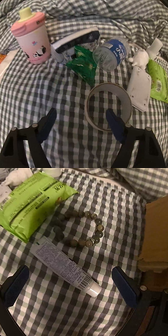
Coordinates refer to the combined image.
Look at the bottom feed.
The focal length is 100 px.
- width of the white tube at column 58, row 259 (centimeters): 3
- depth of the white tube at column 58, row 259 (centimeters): 14
